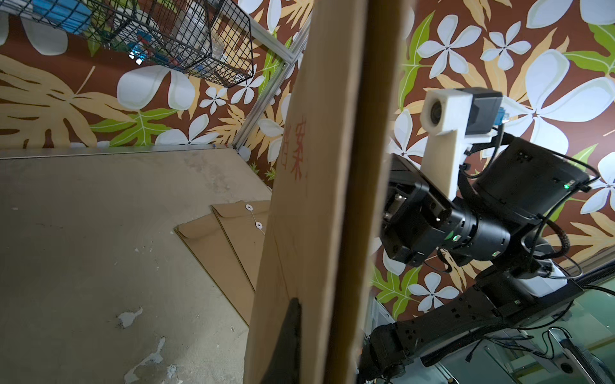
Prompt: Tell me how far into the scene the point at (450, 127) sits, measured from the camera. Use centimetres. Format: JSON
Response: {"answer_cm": 17.1}

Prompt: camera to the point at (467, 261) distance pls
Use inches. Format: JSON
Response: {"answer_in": 9.6}

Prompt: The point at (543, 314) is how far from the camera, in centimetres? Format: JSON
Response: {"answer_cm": 36.2}

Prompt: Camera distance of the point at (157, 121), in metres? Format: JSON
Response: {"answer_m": 0.576}

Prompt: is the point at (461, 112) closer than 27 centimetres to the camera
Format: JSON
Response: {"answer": true}

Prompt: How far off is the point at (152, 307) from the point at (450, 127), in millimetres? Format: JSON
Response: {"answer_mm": 470}

